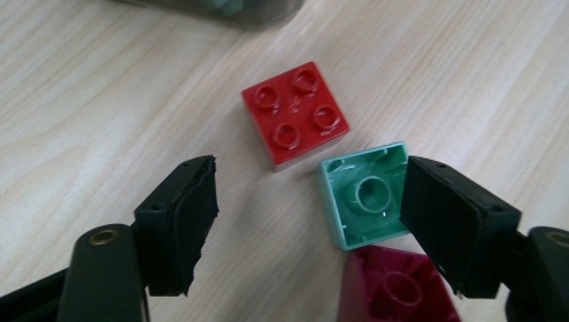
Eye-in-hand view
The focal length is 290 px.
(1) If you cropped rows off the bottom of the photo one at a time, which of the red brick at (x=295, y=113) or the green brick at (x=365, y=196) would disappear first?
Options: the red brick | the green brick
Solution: the green brick
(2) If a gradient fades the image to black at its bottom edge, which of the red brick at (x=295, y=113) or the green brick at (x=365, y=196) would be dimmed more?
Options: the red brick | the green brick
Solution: the green brick
